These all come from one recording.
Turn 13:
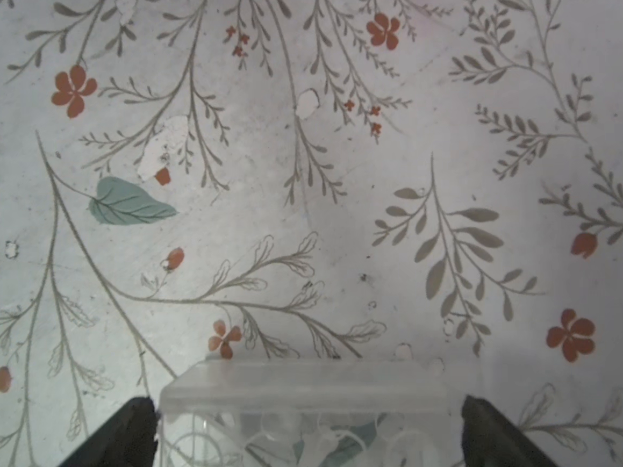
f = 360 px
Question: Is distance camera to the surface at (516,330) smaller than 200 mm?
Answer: yes

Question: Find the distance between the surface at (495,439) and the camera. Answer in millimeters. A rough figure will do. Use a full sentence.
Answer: The range from the camera to the surface at (495,439) is 82 mm.

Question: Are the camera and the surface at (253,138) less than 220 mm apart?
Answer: yes

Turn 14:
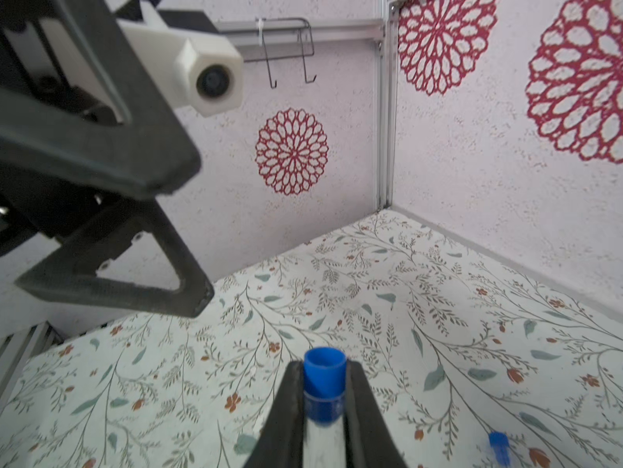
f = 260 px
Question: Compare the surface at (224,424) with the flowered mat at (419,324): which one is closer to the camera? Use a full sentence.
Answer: Of the two, the surface at (224,424) and the flowered mat at (419,324), the one nearest the camera is the surface at (224,424).

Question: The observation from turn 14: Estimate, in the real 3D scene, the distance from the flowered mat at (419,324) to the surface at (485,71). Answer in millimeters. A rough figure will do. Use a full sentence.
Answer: A string stretched from the flowered mat at (419,324) to the surface at (485,71) would measure 394 mm.

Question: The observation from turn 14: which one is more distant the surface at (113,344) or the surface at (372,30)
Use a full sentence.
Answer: Of the surface at (113,344) and the surface at (372,30), the one with the larger depth is the surface at (372,30).

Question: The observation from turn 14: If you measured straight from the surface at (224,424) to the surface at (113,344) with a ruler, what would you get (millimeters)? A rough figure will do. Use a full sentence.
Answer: The surface at (224,424) and the surface at (113,344) sit about 234 mm from each other.

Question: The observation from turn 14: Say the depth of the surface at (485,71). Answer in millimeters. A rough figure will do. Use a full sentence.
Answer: By my estimate, the surface at (485,71) is 408 mm from the camera.

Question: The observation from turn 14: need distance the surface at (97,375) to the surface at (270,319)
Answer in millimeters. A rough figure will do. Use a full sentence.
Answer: The estimated distance from the surface at (270,319) to the surface at (97,375) is 232 mm.

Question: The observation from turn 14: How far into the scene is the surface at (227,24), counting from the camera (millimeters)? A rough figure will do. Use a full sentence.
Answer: By my estimate, the surface at (227,24) is 397 mm from the camera.

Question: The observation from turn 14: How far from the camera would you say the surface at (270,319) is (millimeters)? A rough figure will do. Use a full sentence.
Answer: The depth of the surface at (270,319) is 405 mm.

